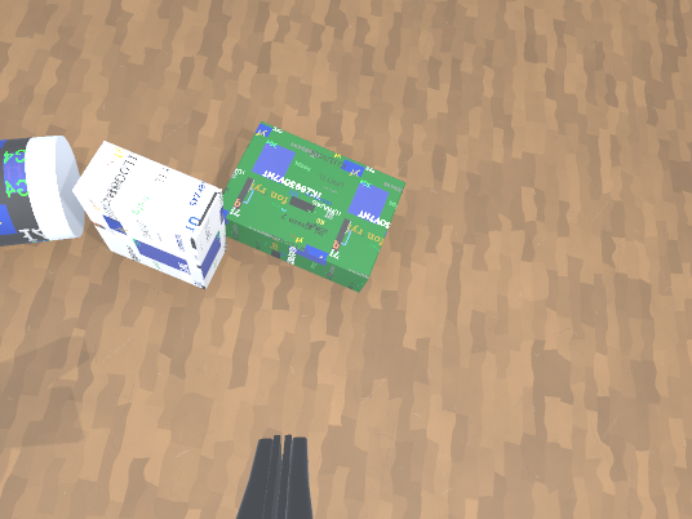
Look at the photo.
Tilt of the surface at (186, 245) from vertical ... 0 deg
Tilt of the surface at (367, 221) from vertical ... 90 deg
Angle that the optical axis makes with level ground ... 68 deg
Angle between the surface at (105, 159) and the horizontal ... 0 deg
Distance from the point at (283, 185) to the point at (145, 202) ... 10 cm
